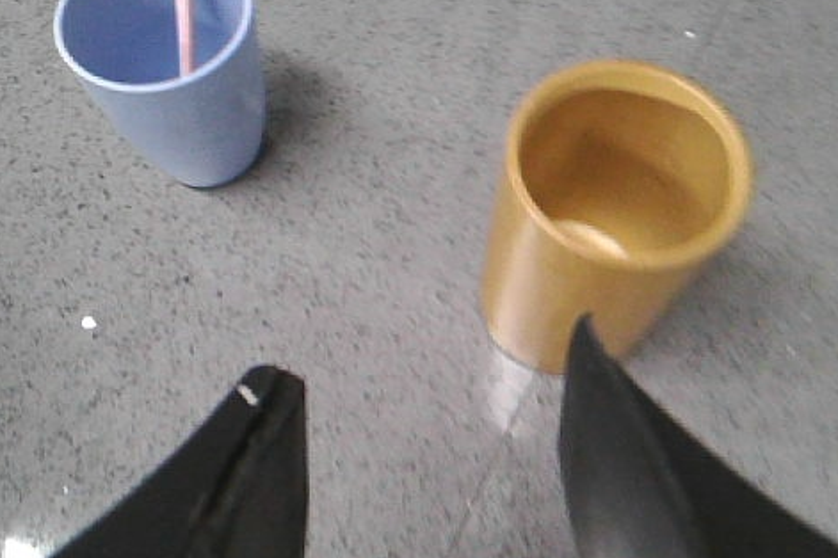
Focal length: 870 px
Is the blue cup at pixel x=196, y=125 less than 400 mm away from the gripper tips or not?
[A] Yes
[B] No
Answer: A
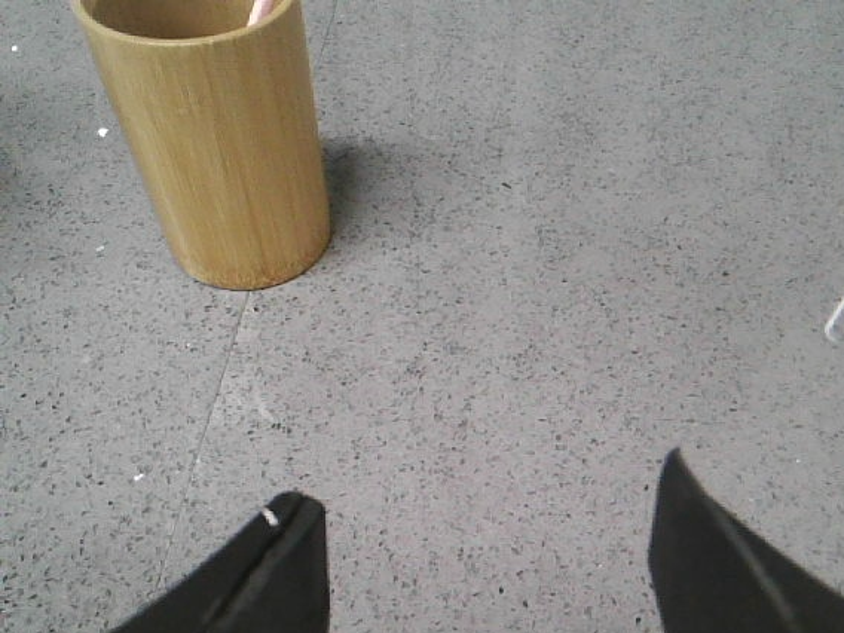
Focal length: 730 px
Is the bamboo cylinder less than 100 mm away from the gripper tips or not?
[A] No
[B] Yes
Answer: A
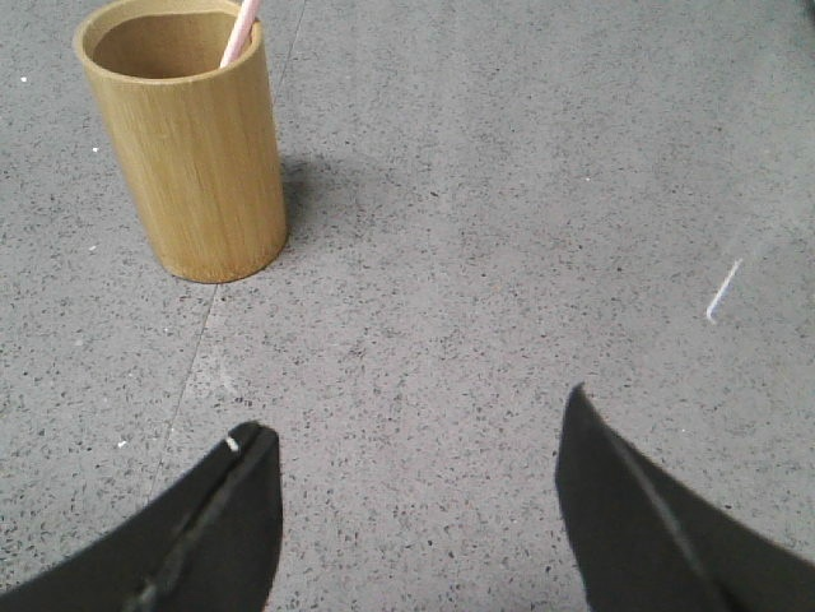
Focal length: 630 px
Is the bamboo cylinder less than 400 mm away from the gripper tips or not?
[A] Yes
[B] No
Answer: A
